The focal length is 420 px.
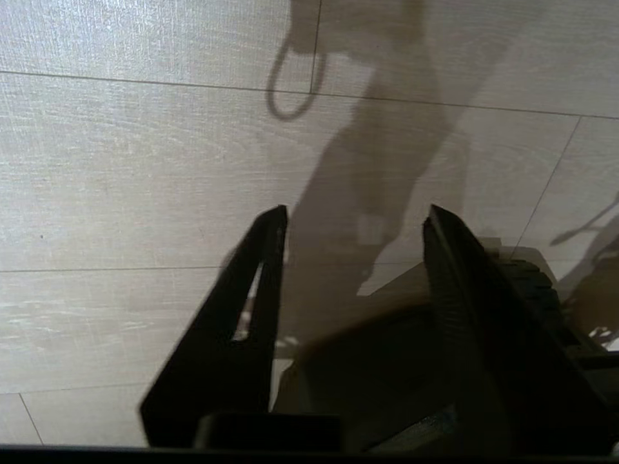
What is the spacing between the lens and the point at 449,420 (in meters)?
0.337

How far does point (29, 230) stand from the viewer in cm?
40.4

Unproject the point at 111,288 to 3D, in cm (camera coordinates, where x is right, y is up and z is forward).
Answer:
(-21.5, -6.2, 46.0)

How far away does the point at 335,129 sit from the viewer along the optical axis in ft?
1.297

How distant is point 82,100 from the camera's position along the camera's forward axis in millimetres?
346

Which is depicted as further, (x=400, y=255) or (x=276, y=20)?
(x=400, y=255)

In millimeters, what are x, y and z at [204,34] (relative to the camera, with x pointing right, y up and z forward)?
(-83, 156, 333)

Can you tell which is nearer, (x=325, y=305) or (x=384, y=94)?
(x=384, y=94)

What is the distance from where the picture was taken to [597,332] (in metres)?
0.666

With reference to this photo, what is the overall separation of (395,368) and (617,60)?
0.388m

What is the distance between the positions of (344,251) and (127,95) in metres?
0.268

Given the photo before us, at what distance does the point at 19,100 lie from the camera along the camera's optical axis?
338mm

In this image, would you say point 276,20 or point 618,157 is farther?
point 618,157

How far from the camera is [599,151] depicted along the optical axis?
45.7 cm

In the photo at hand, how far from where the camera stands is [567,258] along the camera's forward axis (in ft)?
1.805

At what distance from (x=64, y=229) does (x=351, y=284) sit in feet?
1.028

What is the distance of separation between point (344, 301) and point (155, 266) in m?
0.229

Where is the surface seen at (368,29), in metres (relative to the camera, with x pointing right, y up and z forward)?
(0.049, 0.169, 0.349)

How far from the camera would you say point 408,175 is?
0.436 meters

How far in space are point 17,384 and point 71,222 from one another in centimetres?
26.9

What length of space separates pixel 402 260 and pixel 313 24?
282 mm
